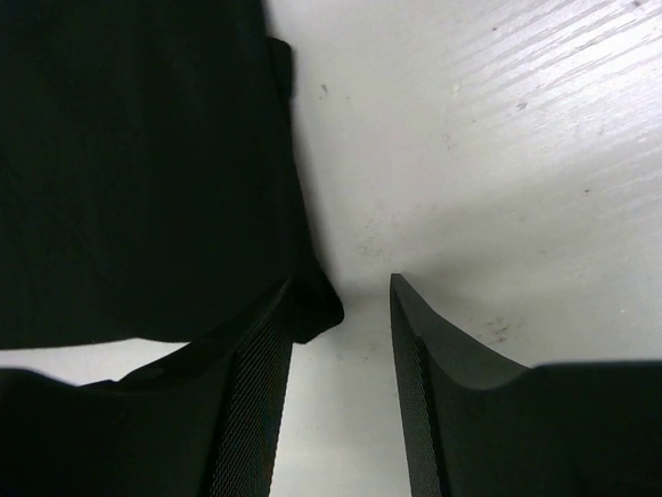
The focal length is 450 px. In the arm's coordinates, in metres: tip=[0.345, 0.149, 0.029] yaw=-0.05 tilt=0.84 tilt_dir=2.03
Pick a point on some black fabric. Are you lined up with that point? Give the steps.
Black fabric: pixel (147, 214)
Where the gripper would land if lowered straight down: (357, 277)
Error right in the picture ~ -0.101 m
Error up in the picture ~ 0.018 m
Picture right, in the arm's axes = (cos(yaw), sin(yaw)) = (cos(-0.05), sin(-0.05)) = (0.999, -0.050)
Picture up, in the arm's axes = (-sin(yaw), cos(yaw)) = (0.050, 0.999)
Move = error right * picture right + error up * picture up = -0.101 * (0.999, -0.050) + 0.018 * (0.050, 0.999) = (-0.100, 0.023) m
Goal = tip + move = (0.345, 0.149) + (-0.100, 0.023) = (0.245, 0.172) m
Distance to move = sqrt((-0.100)**2 + 0.023**2) = 0.103 m
Lined up (within 0.02 m)? 0.103 >= 0.02, so no
